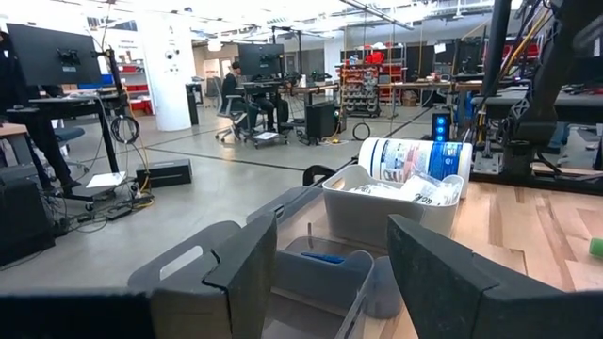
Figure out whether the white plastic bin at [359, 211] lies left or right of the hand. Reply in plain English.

For alignment with the white plastic bin at [359, 211], the direction of travel is right.

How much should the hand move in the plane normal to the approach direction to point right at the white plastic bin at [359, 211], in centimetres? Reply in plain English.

The sideways and vertical offset from the gripper's axis to the white plastic bin at [359, 211] is 5.6 centimetres right and 11.4 centimetres down.

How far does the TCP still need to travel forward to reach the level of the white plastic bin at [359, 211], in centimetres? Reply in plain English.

Measured along the approach axis, the fingertips are short of the white plastic bin at [359, 211] by 23.4 centimetres.

